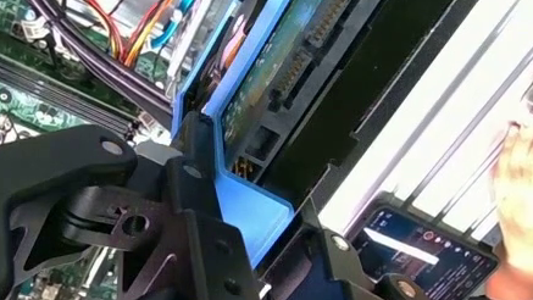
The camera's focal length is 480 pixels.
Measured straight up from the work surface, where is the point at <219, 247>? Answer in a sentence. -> It's 31.6 centimetres up.
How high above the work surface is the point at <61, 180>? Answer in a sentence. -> Its height is 30.8 centimetres.
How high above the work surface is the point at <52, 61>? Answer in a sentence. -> It's 3.3 centimetres up.
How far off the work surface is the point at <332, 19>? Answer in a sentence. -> It's 26.9 centimetres up.
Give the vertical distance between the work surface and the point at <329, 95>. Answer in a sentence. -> It's 27.1 centimetres up.
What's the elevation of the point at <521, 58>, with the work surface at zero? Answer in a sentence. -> Its height is 0.0 centimetres.
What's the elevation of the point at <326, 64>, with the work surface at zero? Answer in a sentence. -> Its height is 27.0 centimetres.
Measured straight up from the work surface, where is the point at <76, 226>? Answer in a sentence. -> Its height is 30.4 centimetres.
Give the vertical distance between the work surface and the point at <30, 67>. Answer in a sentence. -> It's 3.9 centimetres up.
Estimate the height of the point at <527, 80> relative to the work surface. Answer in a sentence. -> It's 0.0 centimetres up.
